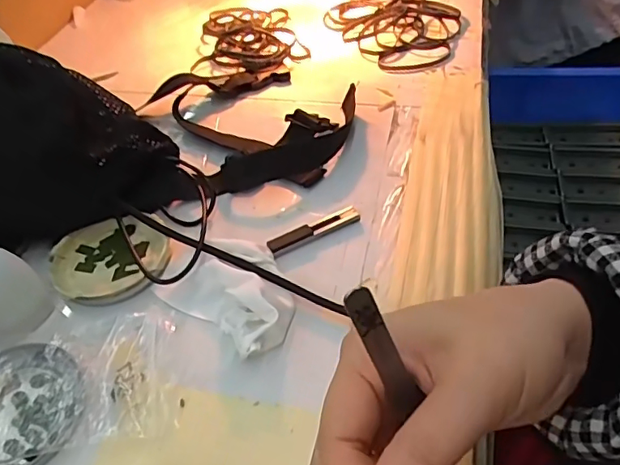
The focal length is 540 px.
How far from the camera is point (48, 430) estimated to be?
0.959 ft

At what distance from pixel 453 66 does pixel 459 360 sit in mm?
392

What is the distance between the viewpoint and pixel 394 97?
1.597ft

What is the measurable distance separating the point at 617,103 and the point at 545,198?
17.9 centimetres

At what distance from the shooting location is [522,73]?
2.192ft

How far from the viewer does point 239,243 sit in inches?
14.17

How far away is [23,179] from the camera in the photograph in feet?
1.156

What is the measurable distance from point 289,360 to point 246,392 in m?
0.030

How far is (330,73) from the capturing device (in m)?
0.529

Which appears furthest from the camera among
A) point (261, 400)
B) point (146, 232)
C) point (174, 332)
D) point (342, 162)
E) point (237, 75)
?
point (237, 75)

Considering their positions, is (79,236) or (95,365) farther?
(79,236)

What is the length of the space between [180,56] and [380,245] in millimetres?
351

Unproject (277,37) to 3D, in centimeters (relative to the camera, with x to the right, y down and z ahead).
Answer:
(-3.4, -20.4, 56.3)

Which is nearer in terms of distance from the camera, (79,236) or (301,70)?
(79,236)

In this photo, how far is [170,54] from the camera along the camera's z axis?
1.956 feet

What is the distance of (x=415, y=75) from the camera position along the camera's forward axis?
51.0 centimetres

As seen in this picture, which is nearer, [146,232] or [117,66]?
[146,232]

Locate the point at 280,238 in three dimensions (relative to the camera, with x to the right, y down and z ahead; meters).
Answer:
(-0.021, 0.004, 0.371)

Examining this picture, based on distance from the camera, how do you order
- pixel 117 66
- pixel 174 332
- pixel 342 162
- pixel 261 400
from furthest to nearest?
pixel 117 66 > pixel 342 162 > pixel 174 332 > pixel 261 400

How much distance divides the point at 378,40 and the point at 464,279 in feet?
1.062

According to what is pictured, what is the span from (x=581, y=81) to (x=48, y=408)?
2.192 feet

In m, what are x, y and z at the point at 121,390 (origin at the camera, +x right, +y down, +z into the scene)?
(-0.105, 0.088, 0.299)

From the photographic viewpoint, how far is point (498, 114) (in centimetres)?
69.4
